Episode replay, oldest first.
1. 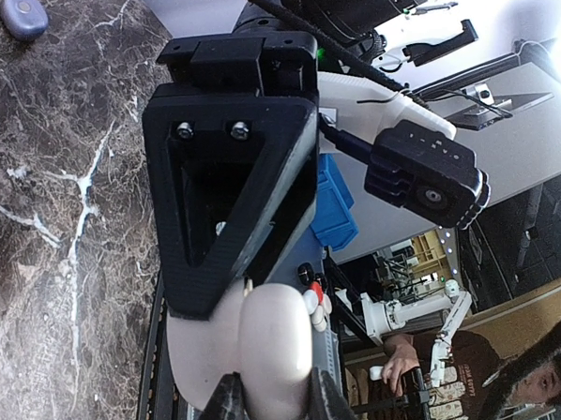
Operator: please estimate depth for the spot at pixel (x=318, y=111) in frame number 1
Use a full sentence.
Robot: From the lens, the spot at pixel (x=318, y=111) in frame number 1 is about 13.1 centimetres away.
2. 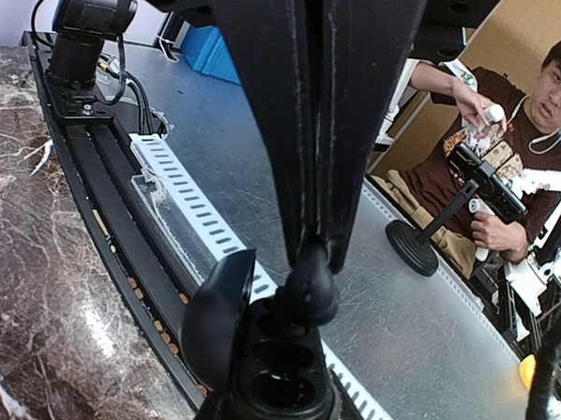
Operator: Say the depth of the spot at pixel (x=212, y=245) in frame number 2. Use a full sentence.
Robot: The spot at pixel (x=212, y=245) in frame number 2 sits 27.0 centimetres from the camera.
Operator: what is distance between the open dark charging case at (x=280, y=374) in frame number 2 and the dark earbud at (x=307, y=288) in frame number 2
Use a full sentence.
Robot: The distance of the open dark charging case at (x=280, y=374) in frame number 2 from the dark earbud at (x=307, y=288) in frame number 2 is about 2.2 centimetres.
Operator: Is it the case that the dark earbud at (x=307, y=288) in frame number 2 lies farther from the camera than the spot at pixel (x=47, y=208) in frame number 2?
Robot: No.
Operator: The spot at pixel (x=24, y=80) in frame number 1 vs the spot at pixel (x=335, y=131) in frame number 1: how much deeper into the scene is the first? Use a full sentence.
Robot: Measured from the camera, the spot at pixel (x=24, y=80) in frame number 1 sits behind the spot at pixel (x=335, y=131) in frame number 1 by 6.9 centimetres.
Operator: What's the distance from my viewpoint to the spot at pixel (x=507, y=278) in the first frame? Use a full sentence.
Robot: Seen from the camera, the spot at pixel (x=507, y=278) in the first frame lies at a depth of 398.8 centimetres.
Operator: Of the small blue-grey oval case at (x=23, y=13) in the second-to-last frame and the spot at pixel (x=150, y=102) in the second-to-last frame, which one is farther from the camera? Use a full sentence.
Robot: Given the spot at pixel (x=150, y=102) in the second-to-last frame and the small blue-grey oval case at (x=23, y=13) in the second-to-last frame, the farther one from the lens is the small blue-grey oval case at (x=23, y=13) in the second-to-last frame.
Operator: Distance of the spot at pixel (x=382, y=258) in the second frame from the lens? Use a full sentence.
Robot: The spot at pixel (x=382, y=258) in the second frame lies at roughly 42.0 centimetres from the camera.
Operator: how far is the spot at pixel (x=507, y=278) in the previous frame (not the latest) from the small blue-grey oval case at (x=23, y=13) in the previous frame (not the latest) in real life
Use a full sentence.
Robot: The straight-line distance between the small blue-grey oval case at (x=23, y=13) in the previous frame (not the latest) and the spot at pixel (x=507, y=278) in the previous frame (not the latest) is 543.1 centimetres.
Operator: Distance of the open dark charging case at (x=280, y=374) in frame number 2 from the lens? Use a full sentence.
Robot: Looking through the camera, the open dark charging case at (x=280, y=374) in frame number 2 is about 6.9 centimetres away.
